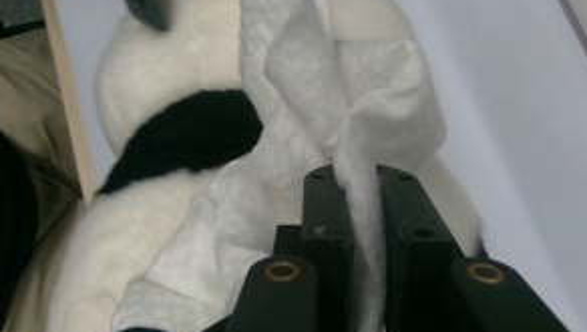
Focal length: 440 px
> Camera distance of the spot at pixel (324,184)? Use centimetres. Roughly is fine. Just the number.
10
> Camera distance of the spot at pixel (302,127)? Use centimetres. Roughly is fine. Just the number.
12
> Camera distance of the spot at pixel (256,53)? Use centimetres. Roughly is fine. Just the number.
13
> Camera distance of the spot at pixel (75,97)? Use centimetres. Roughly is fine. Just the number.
27
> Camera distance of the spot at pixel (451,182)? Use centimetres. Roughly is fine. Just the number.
24
